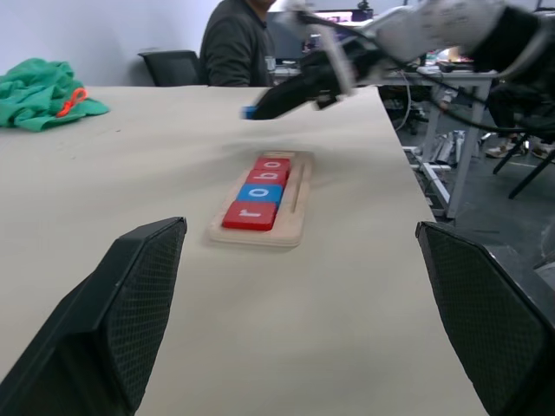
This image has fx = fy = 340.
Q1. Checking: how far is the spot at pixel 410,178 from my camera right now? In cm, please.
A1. Approx. 29.1 cm

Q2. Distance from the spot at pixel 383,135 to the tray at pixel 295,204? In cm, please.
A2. Approx. 19.0 cm

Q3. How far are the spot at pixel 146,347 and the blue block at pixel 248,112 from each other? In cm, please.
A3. Approx. 33.3 cm

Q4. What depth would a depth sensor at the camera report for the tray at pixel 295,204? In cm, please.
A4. Approx. 23.7 cm

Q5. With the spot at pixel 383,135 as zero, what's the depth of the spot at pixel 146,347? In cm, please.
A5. Approx. -30.4 cm

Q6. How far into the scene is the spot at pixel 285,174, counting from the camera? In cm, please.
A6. Approx. 27.6 cm

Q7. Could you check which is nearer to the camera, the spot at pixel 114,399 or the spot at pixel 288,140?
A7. The spot at pixel 114,399

